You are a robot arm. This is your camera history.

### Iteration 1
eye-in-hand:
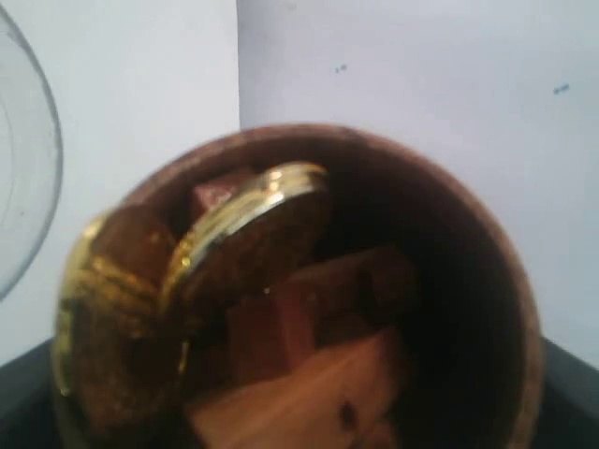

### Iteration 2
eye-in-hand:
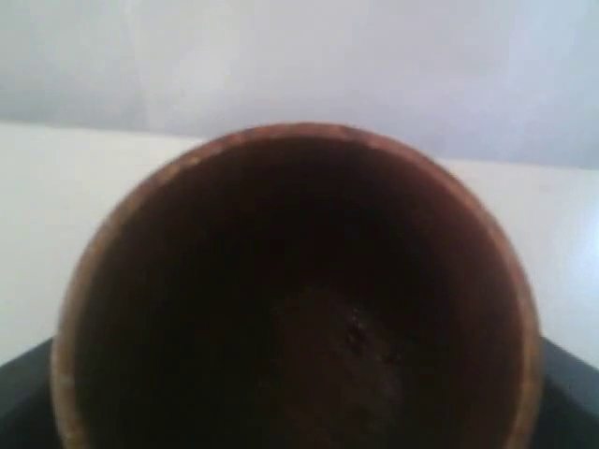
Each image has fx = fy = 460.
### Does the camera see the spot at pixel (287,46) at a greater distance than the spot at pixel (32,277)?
yes

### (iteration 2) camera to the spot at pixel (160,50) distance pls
approximately 0.338 metres

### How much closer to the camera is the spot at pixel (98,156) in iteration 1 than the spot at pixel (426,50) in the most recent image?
0.050 metres

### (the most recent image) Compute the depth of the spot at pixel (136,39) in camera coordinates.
approximately 0.333 metres

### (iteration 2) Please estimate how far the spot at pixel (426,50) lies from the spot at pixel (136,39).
approximately 0.210 metres

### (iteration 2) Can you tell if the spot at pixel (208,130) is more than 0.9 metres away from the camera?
no

